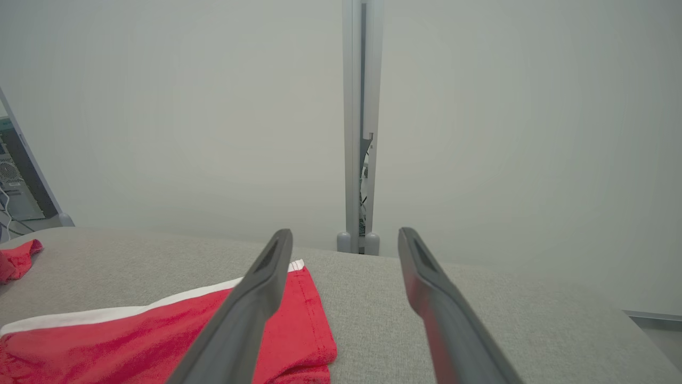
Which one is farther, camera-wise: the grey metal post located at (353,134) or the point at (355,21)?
the grey metal post located at (353,134)

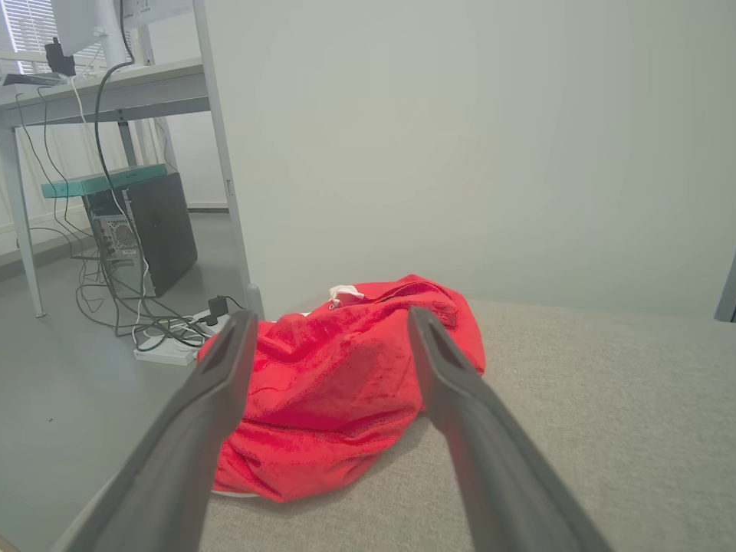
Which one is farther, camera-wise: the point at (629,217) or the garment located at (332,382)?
the point at (629,217)

